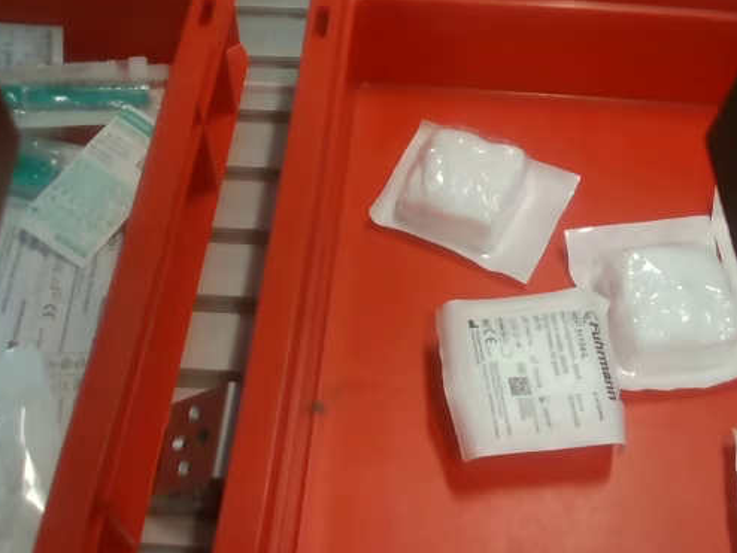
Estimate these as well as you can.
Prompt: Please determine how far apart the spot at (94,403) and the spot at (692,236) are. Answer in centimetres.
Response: 28.3 cm

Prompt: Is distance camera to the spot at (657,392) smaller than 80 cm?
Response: Yep

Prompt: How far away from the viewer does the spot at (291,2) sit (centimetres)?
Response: 53.4 cm

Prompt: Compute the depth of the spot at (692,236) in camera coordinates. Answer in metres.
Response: 0.438 m

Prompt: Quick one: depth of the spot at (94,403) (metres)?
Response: 0.324 m

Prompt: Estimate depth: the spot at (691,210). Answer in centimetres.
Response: 45.7 cm

